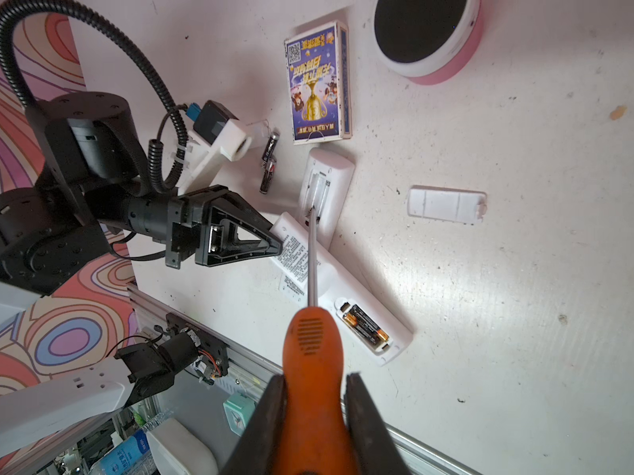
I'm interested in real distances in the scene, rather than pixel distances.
The point at [375, 27] lies at a distance from the point at [531, 276] of about 21 centimetres.
The point at [172, 297] and the point at [611, 269] sit about 66 centimetres from each other.
The point at [172, 297] appears at a camera distance of 58 centimetres.
The straight-line distance between the point at [446, 294] and the point at [497, 27] is 20 centimetres.
The depth of the point at [611, 269] is 18 centimetres.
The point at [375, 27] sits 17 centimetres from the camera.
